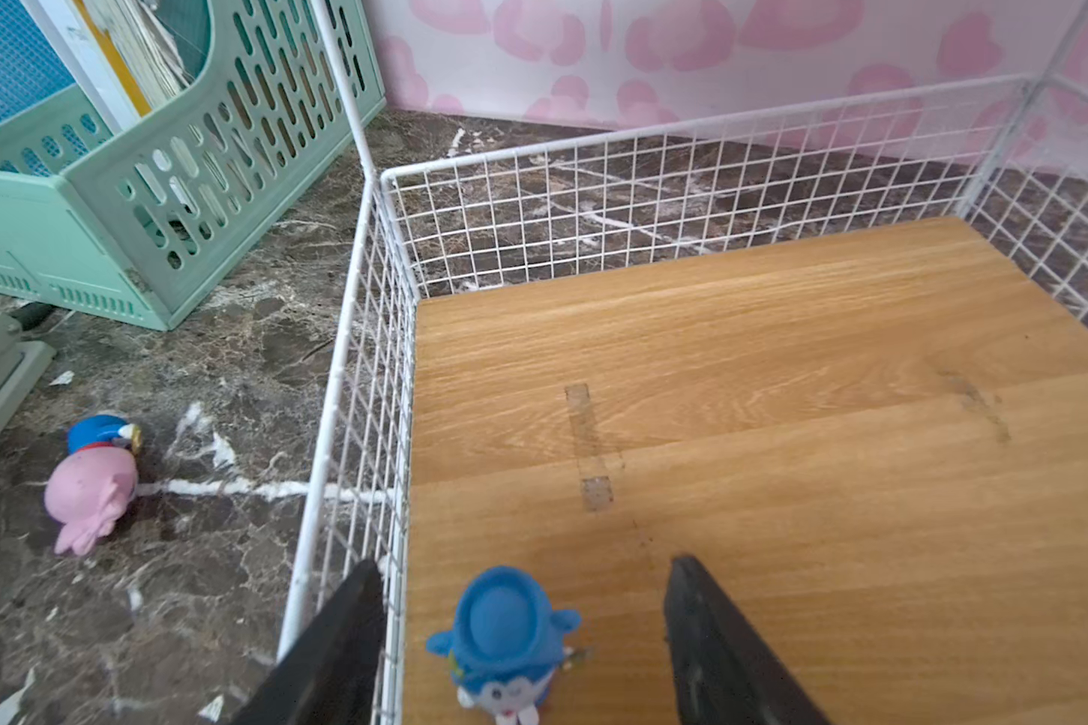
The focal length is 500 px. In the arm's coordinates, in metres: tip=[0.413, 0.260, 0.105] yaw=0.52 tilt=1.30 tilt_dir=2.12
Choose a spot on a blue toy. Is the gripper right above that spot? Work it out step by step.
Blue toy: at (505, 644)
Going straight down, the gripper lands at: (538, 646)
Error right in the picture ≈ -0.008 m
Error up in the picture ≈ 0.000 m
Picture right, in the arm's axes = (cos(yaw), sin(yaw)) = (cos(0.52), sin(0.52)) = (0.868, 0.497)
Picture up, in the arm's axes = (-sin(yaw), cos(yaw)) = (-0.497, 0.868)
Move = error right × picture right + error up × picture up = -0.008 × (0.868, 0.497) + 0.000 × (-0.497, 0.868) = (-0.007, -0.004) m
Target = tip + move = (0.413, 0.260) + (-0.007, -0.004) = (0.406, 0.256) m
Length of the move = √((-0.007)² + (-0.004)²) = 0.008 m
Lined up (within 0.02 m)? 0.008 < 0.02, so yes
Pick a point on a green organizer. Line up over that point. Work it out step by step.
Green organizer: at (136, 238)
Going straight down, the gripper lands at: (538, 646)
Error right in the picture ≈ -0.199 m
Error up in the picture ≈ 0.166 m
Picture right, in the arm's axes = (cos(yaw), sin(yaw)) = (cos(0.52), sin(0.52)) = (0.868, 0.497)
Picture up, in the arm's axes = (-sin(yaw), cos(yaw)) = (-0.497, 0.868)
Move = error right × picture right + error up × picture up = -0.199 × (0.868, 0.497) + 0.166 × (-0.497, 0.868) = (-0.255, 0.045) m
Target = tip + move = (0.413, 0.260) + (-0.255, 0.045) = (0.158, 0.305) m
Length of the move = √((-0.255)² + 0.045²) = 0.259 m
Already lined up (within 0.02 m)? 0.259 ≥ 0.02, so no
